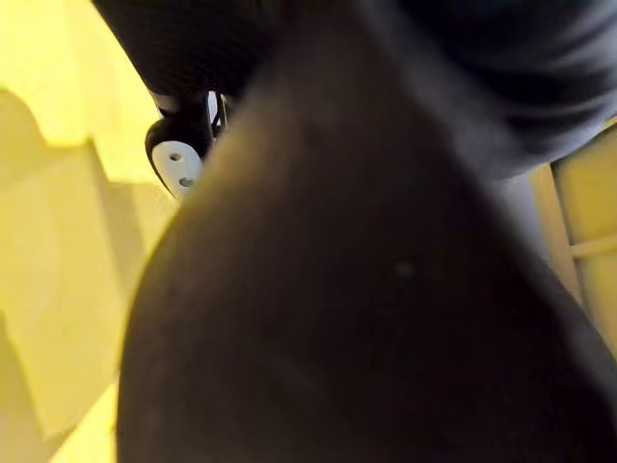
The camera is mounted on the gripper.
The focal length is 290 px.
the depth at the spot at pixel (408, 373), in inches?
2.3in
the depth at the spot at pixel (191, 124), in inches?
3.9in
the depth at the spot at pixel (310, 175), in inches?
2.9in
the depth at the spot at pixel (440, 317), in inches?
2.4in
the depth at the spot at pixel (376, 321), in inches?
2.5in
